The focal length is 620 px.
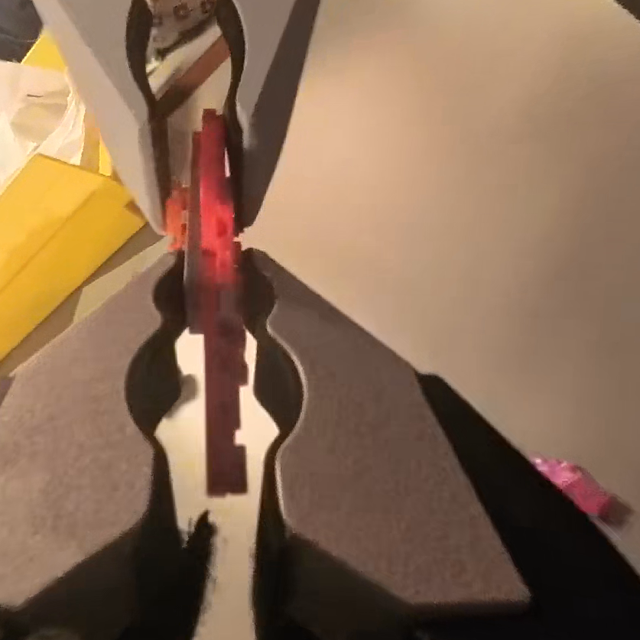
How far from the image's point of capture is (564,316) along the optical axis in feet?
0.690

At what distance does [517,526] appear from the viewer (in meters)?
0.077

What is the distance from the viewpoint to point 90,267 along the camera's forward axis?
18.76 inches

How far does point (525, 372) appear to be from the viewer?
209 millimetres

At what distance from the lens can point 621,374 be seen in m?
0.191

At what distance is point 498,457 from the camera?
0.087 meters

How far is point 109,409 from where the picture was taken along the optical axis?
85 mm

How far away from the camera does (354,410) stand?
9.1 cm

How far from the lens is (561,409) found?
19.6 centimetres
